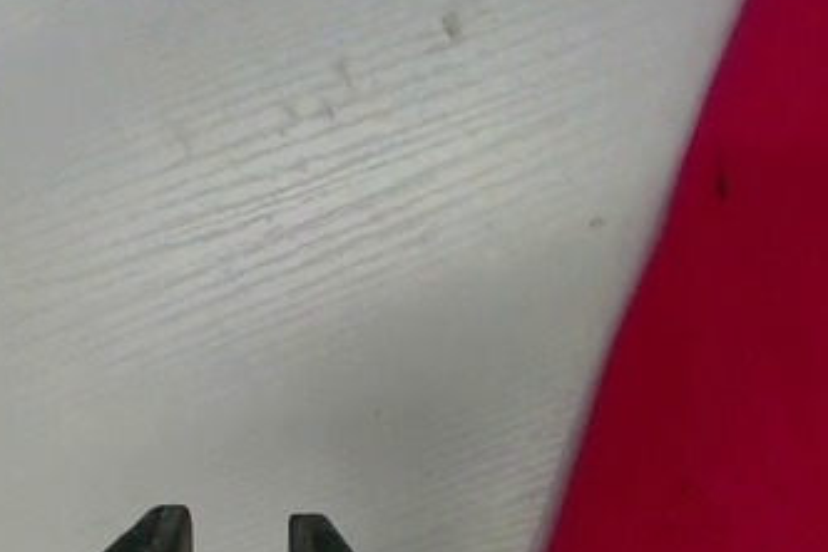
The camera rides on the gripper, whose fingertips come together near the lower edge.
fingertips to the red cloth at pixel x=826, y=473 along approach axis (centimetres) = 6.6
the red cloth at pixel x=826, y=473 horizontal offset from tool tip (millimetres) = right 148
